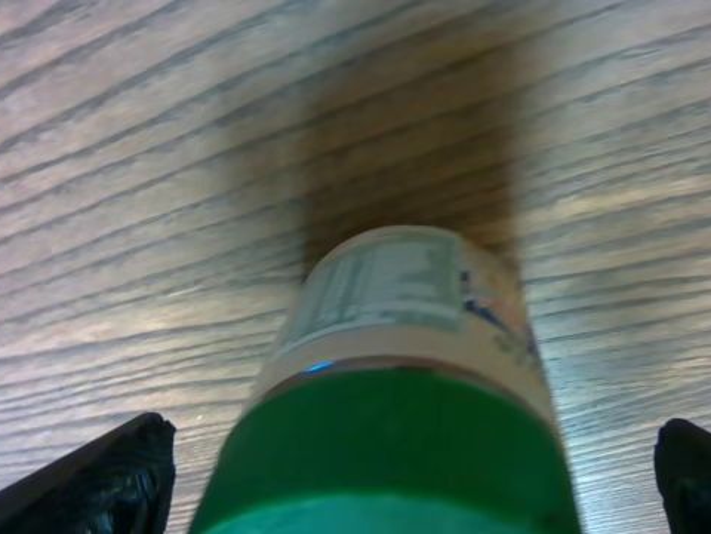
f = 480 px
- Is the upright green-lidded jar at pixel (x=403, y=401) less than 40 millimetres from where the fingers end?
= yep
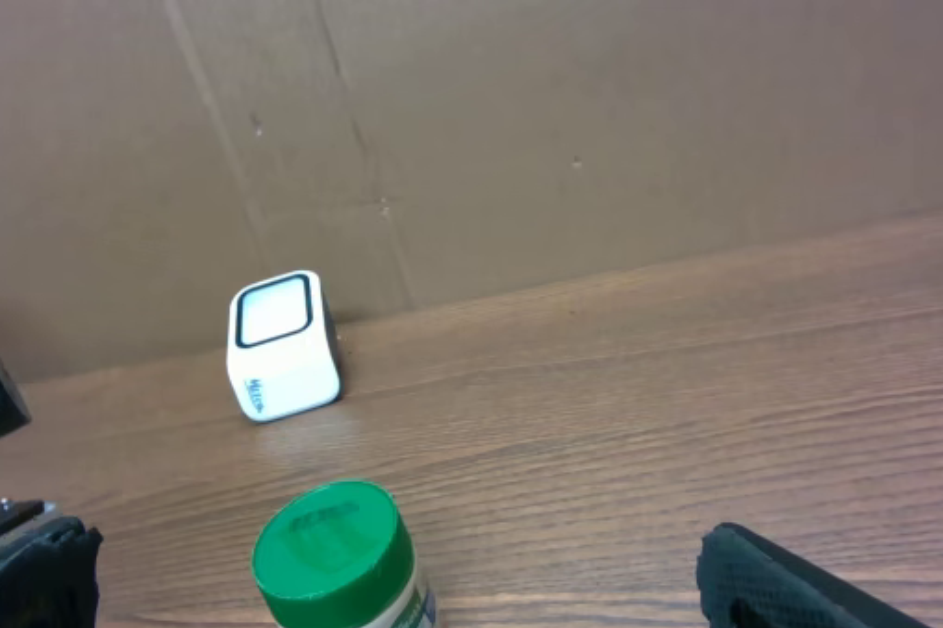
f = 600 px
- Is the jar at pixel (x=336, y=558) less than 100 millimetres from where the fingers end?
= nope
